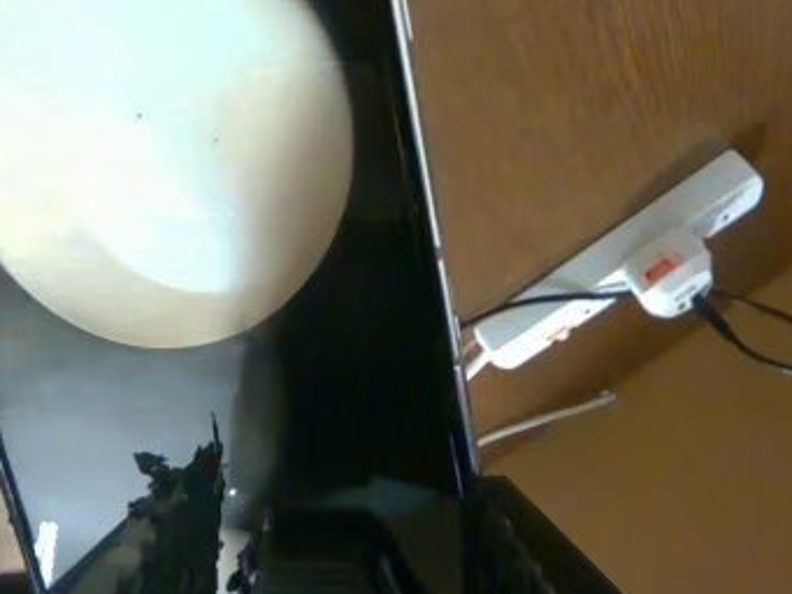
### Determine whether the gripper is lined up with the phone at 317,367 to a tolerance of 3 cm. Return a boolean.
True

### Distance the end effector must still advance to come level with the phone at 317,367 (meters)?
0.015 m

